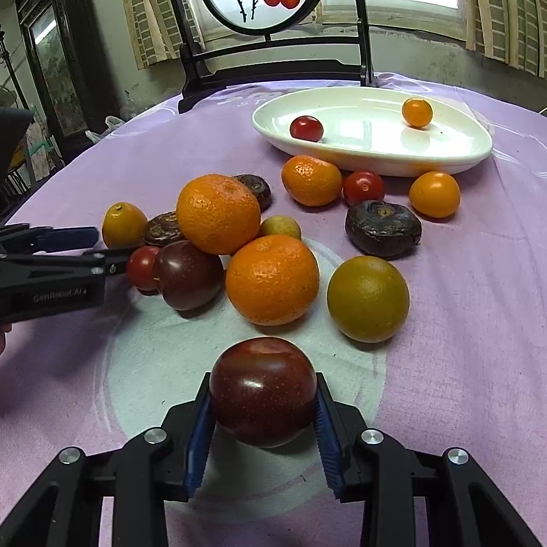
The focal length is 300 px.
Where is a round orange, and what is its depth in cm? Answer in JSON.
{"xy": [272, 275], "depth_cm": 12.9}
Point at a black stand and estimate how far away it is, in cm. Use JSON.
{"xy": [200, 84], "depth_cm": 47.9}
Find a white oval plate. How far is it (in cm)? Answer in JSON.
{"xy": [368, 134], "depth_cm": 26.5}
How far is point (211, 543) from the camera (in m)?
0.092
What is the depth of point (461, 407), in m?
0.107
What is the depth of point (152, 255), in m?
0.171
